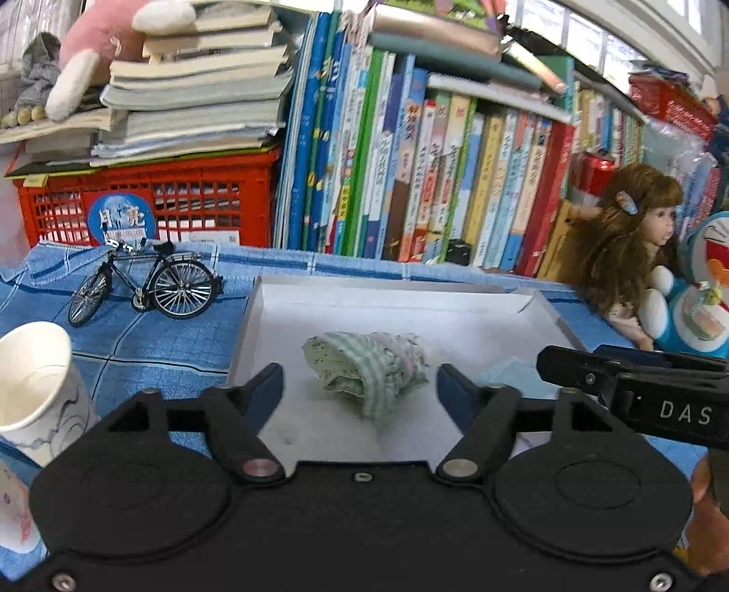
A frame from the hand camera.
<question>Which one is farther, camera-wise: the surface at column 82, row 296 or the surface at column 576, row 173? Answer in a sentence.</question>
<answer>Seen from the camera, of the surface at column 82, row 296 and the surface at column 576, row 173 the further one is the surface at column 576, row 173.</answer>
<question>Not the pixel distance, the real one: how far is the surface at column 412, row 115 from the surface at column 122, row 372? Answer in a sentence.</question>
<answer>Taking depth into account, the surface at column 412, row 115 and the surface at column 122, row 372 are 38.2 centimeters apart.</answer>
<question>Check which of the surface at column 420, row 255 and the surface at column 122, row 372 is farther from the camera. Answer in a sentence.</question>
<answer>Between the surface at column 420, row 255 and the surface at column 122, row 372, the more distant from the lens is the surface at column 420, row 255.</answer>
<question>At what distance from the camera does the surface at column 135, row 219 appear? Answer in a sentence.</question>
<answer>From the lens, the surface at column 135, row 219 is about 32.1 centimeters away.</answer>
